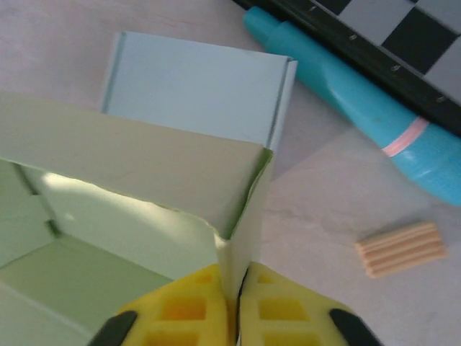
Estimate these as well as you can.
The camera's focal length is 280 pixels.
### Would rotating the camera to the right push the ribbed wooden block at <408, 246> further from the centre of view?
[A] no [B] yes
[A] no

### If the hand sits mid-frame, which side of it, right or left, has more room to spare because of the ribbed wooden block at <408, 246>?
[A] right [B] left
[B] left

